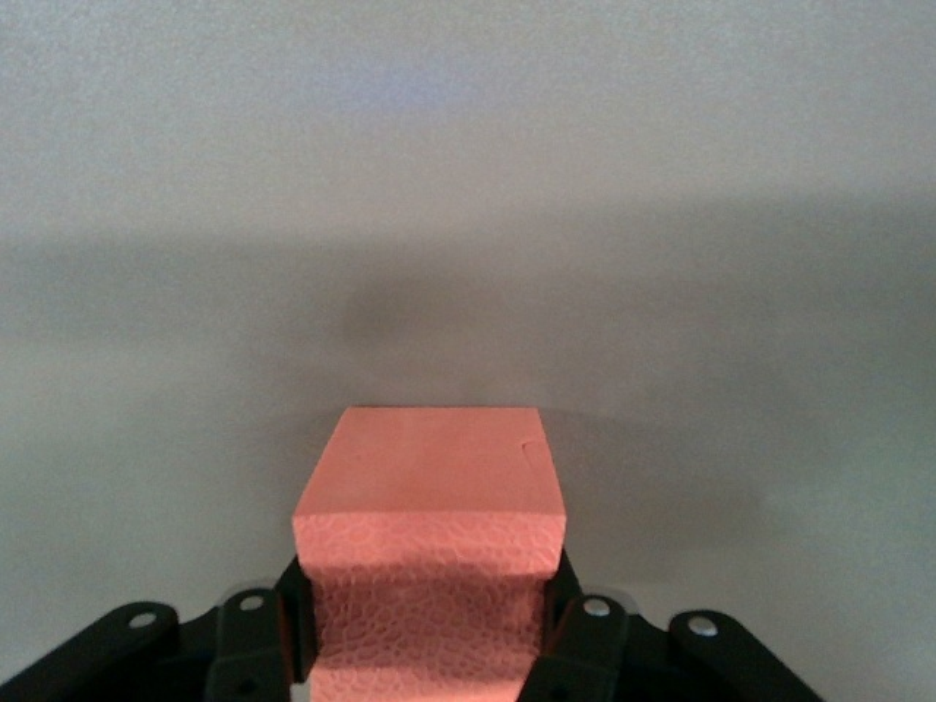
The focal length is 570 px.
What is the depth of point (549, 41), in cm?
13.8
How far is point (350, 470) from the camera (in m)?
0.14
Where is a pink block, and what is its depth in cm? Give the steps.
Location: (430, 515)
Opposite edges: (299, 555), (559, 555)
Apparent size = 559 - 299 = 260 px
True size ≈ 5.7 cm
Distance from the camera = focal length × true size / apparent size = 570 × 5.7 / 260 = 12.5 cm
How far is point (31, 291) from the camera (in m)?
0.16
